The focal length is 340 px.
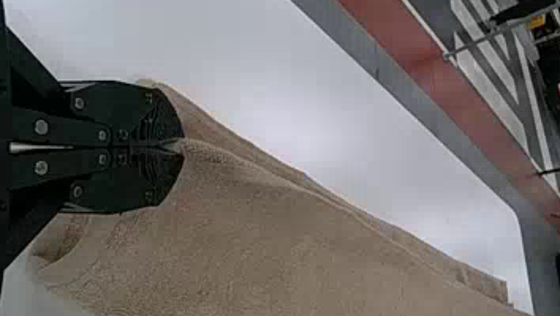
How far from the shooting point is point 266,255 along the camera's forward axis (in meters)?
0.330

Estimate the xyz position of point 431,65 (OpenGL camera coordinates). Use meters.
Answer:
(1.383, 0.847, -3.031)

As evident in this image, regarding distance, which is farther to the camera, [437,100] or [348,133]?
[437,100]

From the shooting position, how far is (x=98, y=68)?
284 mm

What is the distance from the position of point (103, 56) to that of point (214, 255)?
0.192 m

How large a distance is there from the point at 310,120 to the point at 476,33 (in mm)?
5198

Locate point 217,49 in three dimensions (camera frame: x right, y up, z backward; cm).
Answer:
(-6.6, 11.6, -36.5)

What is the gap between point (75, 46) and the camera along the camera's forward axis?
0.908 feet

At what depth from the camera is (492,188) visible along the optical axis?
10.700ft

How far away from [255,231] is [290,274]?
5.9 cm

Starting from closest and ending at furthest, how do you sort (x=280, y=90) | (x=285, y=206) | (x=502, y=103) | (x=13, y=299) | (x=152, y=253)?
(x=13, y=299) < (x=152, y=253) < (x=285, y=206) < (x=280, y=90) < (x=502, y=103)

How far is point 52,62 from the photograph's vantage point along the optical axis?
26.5 centimetres

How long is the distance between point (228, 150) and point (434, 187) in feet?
1.422

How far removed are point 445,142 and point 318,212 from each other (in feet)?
9.015

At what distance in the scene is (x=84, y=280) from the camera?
24.4cm

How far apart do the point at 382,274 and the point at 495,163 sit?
3.845 m

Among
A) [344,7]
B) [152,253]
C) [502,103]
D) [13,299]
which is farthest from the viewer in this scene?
[502,103]

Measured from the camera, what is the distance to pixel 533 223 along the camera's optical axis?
12.881 feet

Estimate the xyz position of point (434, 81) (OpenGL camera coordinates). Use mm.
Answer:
(1385, 688, -2977)

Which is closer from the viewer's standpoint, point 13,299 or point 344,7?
point 13,299

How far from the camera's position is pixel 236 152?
0.335m

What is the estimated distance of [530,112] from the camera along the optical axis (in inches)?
219.85
